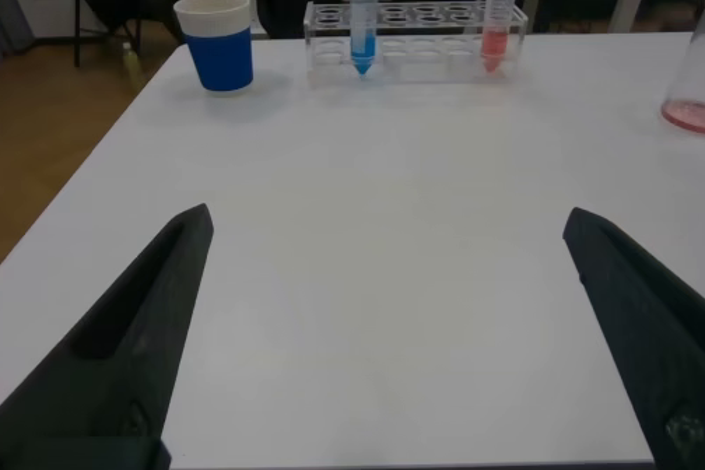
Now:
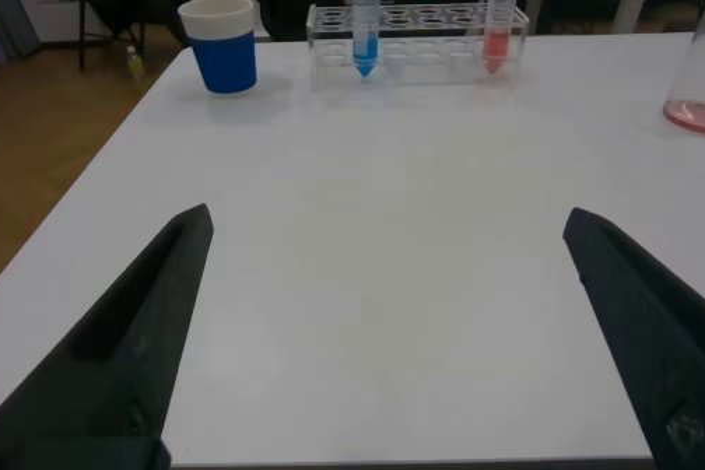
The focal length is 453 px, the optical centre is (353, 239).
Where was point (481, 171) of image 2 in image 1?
[480, 170]
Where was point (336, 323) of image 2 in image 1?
[333, 324]
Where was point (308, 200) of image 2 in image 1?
[305, 199]
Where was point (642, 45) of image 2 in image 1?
[640, 44]
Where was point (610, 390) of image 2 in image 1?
[609, 392]
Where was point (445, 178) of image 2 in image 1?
[443, 177]
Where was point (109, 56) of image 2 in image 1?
[105, 53]
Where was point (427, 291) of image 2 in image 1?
[425, 292]
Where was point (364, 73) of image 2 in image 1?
[361, 71]
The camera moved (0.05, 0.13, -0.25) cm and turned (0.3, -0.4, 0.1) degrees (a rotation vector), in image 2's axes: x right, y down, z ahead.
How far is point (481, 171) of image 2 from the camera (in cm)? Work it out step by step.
Same point in image 1: (480, 170)
Lens distortion: small
Without the rotation = (480, 170) rotated by (-0.3, 0.4, -0.1) degrees = (483, 172)
Disparity in x = 483 - 481 = 2 px, too small to triangulate
Estimated depth ≈ 39.2 cm
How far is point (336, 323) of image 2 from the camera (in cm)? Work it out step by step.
Same point in image 1: (333, 324)
Lens distortion: small
Without the rotation = (333, 324) rotated by (-0.3, 0.4, -0.1) degrees = (336, 326)
Disparity in y = 326 - 323 = 3 px, too small to triangulate
Estimated depth ≈ 27.5 cm
